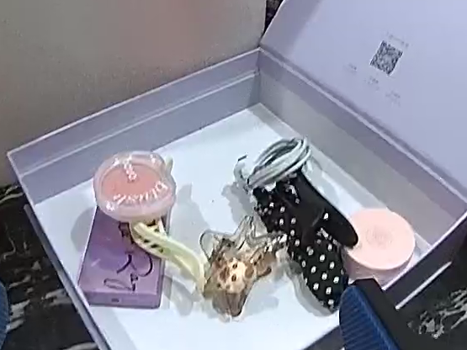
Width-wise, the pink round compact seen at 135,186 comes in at 5.1 cm.
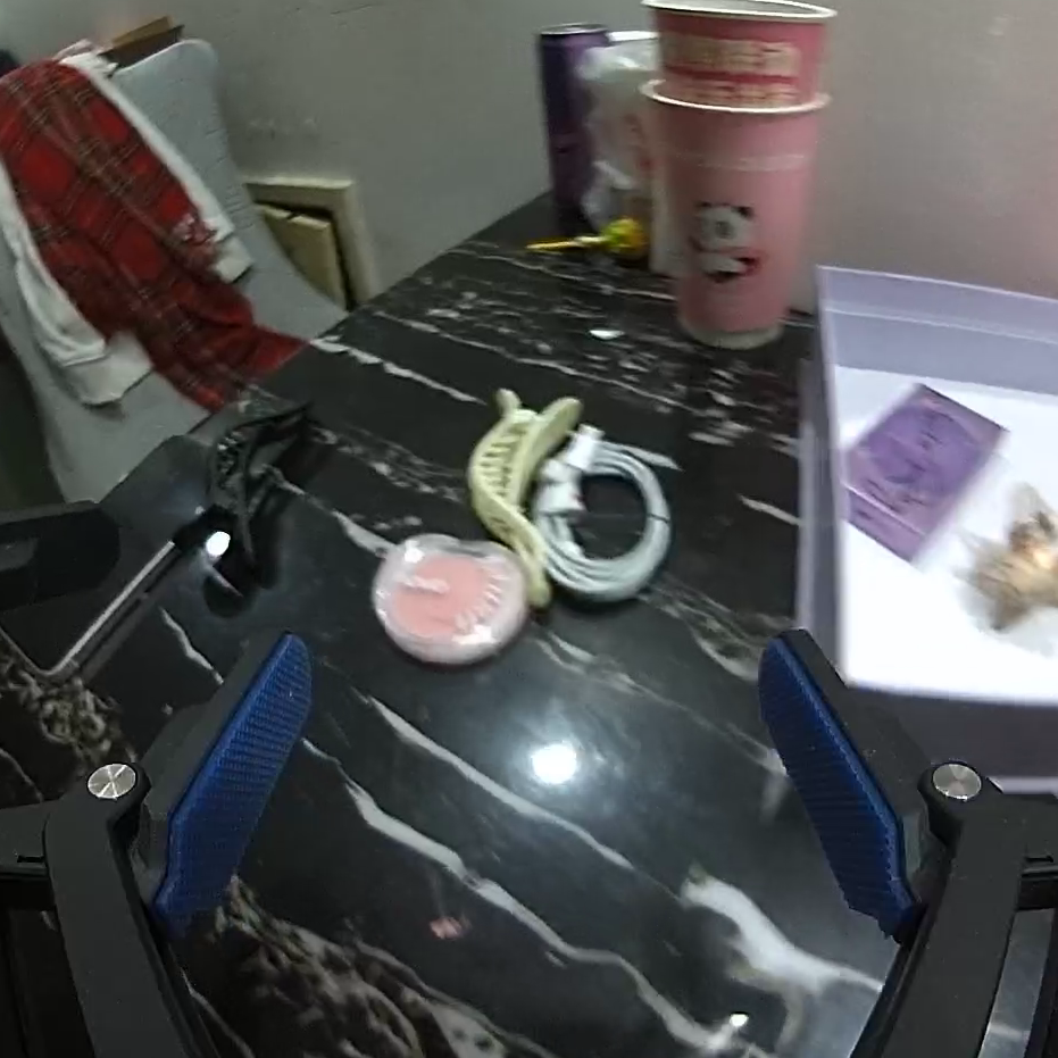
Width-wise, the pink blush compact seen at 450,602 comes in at 5.6 cm.
